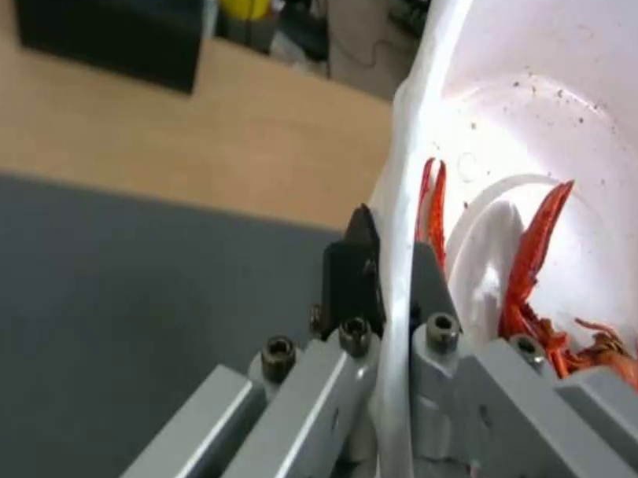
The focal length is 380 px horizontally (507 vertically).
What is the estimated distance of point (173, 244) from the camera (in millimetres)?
469

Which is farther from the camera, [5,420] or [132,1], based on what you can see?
[132,1]

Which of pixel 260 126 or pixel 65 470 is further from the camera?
pixel 260 126

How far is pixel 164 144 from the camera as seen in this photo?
1.737 ft

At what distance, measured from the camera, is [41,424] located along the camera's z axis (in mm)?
343

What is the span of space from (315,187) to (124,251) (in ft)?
0.939

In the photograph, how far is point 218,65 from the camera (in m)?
0.649

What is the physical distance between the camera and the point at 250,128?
61.3 centimetres

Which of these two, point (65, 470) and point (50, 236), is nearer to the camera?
point (65, 470)

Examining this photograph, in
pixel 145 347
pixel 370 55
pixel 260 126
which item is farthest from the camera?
pixel 370 55

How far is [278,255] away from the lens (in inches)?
20.66

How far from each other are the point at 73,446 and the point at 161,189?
240 millimetres

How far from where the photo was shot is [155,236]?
46.4 centimetres

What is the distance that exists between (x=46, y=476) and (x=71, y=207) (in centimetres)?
21.4

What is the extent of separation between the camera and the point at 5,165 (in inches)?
16.85

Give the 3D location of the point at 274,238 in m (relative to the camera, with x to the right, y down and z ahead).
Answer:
(-0.060, -0.001, 0.535)

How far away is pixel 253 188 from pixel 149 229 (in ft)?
0.503

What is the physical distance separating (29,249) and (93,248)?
56mm

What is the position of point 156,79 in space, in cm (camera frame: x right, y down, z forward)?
(-23.0, -17.1, 55.1)

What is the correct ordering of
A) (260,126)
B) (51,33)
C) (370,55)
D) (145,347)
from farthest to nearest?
1. (370,55)
2. (260,126)
3. (51,33)
4. (145,347)

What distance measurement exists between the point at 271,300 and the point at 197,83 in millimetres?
300

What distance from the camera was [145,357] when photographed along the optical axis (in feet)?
1.315

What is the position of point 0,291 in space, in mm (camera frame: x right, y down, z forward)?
(-303, 37, 374)
